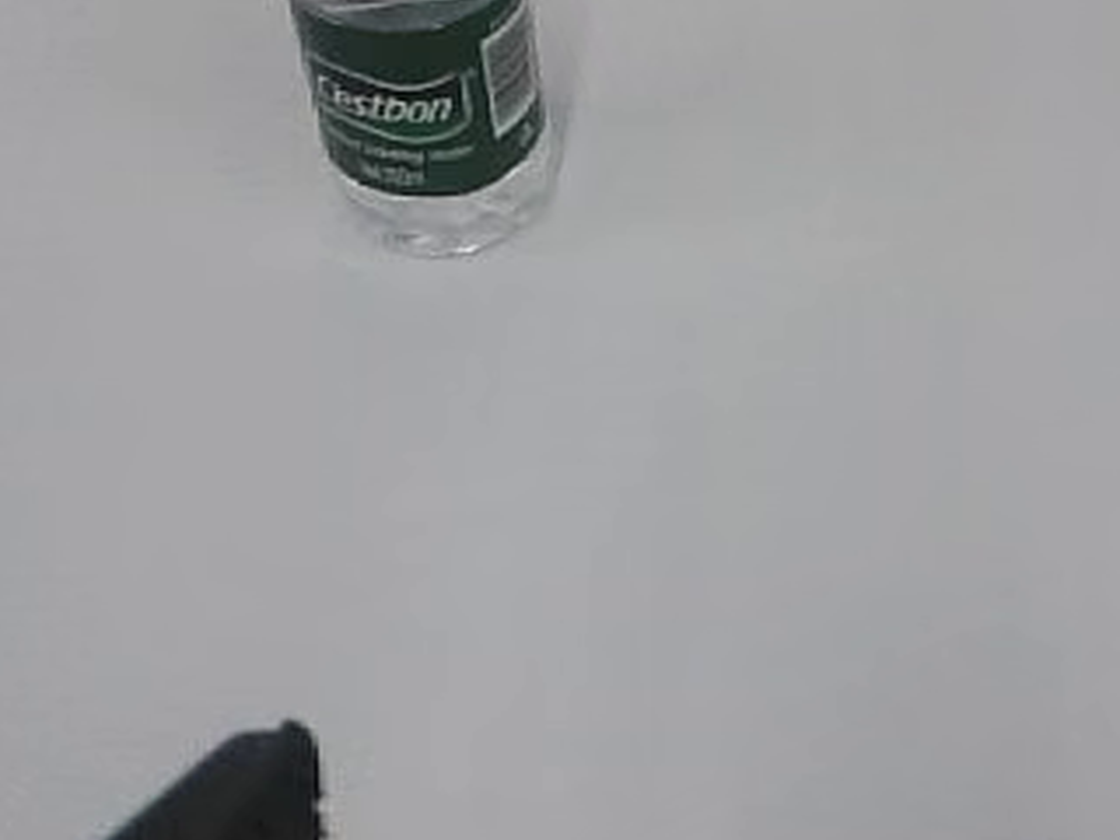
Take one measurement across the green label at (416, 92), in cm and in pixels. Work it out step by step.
True size ~ 5.4 cm
Edge pixels: (315, 104), (537, 80)
Size in the image = sqrt((537 - 315)**2 + (104 - 80)**2) = 223 px
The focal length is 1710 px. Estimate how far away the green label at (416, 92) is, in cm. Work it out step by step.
Distance from the camera = focal length * true size / size in the image = 1710 * 5.4 / 223 = 41.4 cm
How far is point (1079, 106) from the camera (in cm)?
49.9
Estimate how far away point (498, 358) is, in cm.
43.6
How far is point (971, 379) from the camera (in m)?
0.43
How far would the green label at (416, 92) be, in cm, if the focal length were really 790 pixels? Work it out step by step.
Distance from the camera = focal length * true size / size in the image = 790 * 5.4 / 223 = 19.1 cm
